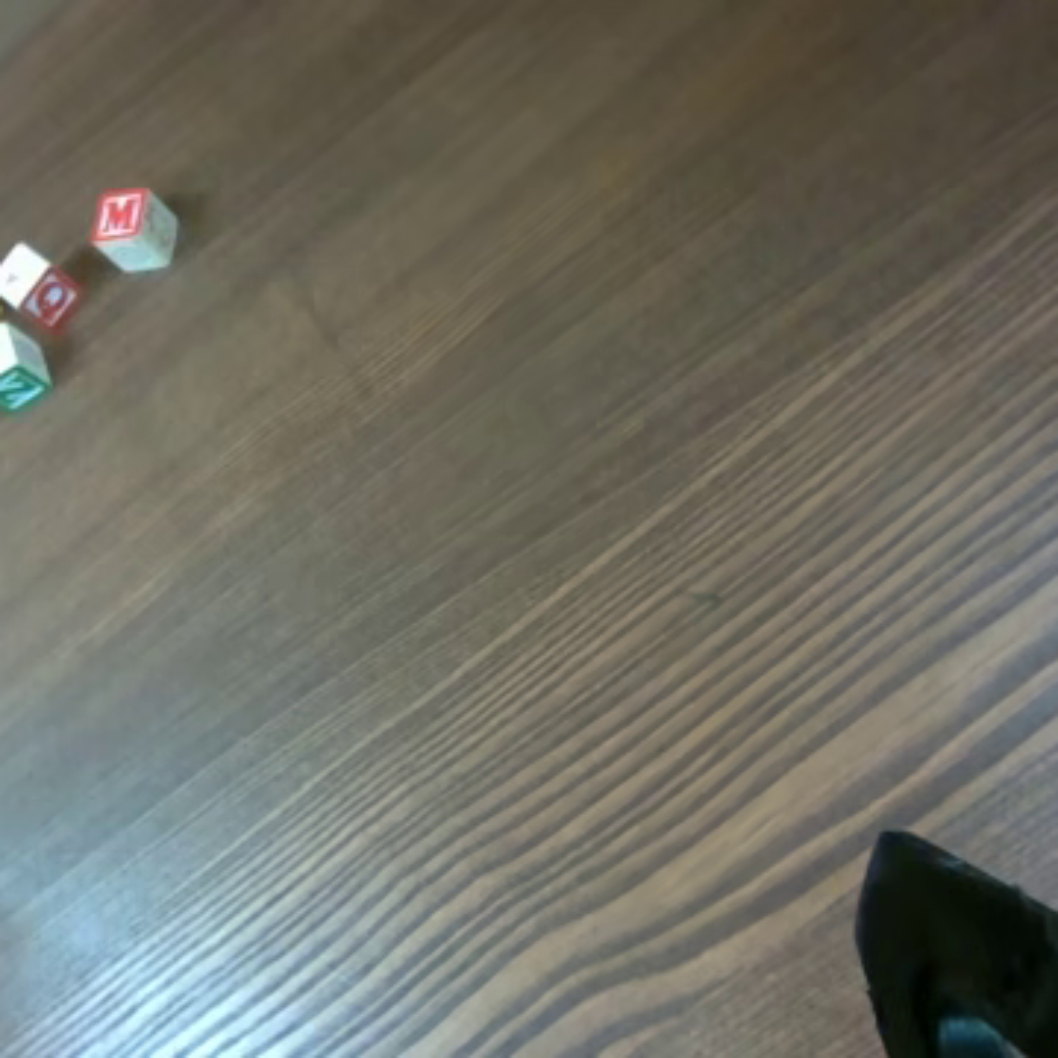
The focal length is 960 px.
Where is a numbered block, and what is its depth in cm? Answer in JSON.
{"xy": [136, 224], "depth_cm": 49.5}
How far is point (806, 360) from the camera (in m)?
0.38
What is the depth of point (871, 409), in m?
0.37
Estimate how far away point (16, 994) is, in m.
0.42
